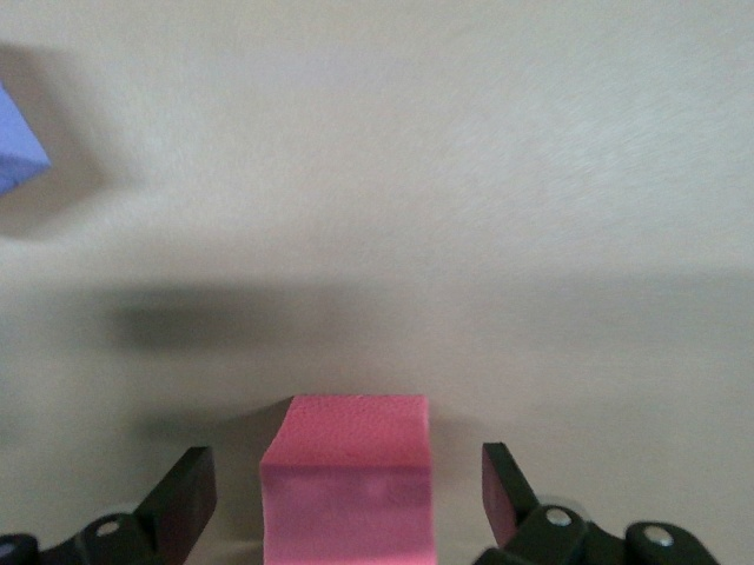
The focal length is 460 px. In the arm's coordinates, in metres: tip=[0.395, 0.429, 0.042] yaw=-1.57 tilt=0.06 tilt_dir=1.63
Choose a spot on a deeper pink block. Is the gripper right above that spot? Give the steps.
Deeper pink block: pixel (346, 464)
Spot straight below the gripper: (349, 450)
Error right in the image ~ 0.001 m
Error up in the image ~ 0.005 m (as if seen from straight overhead; perspective puts the point's pixel below the landing spot)
Image right, in the arm's axes = (cos(yaw), sin(yaw)) = (cos(-1.57), sin(-1.57)) = (0.001, -1.000)
Image up, in the arm's axes = (-sin(yaw), cos(yaw)) = (1.000, 0.001)
Move = error right * image right + error up * image up = 0.001 * (0.001, -1.000) + 0.005 * (1.000, 0.001) = (0.005, -0.001) m
Goal = tip + move = (0.395, 0.429) + (0.005, -0.001) = (0.400, 0.428) m
Length of the move = sqrt(0.005**2 + (-0.001)**2) = 0.005 m
Lined up (within 0.02 m)? 0.005 < 0.02, so yes
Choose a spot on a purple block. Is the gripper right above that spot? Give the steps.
Purple block: pixel (25, 159)
Spot straight below the gripper: (349, 450)
Error right in the image ~ -0.139 m
Error up in the image ~ 0.111 m
Image right, in the arm's axes = (cos(yaw), sin(yaw)) = (cos(-1.57), sin(-1.57)) = (0.001, -1.000)
Image up, in the arm's axes = (-sin(yaw), cos(yaw)) = (1.000, 0.001)
Move = error right * image right + error up * image up = -0.139 * (0.001, -1.000) + 0.111 * (1.000, 0.001) = (0.111, 0.139) m
Goal = tip + move = (0.395, 0.429) + (0.111, 0.139) = (0.506, 0.568) m
Length of the move = sqrt(0.111**2 + 0.139**2) = 0.178 m
Lined up (within 0.02 m)? 0.178 >= 0.02, so no
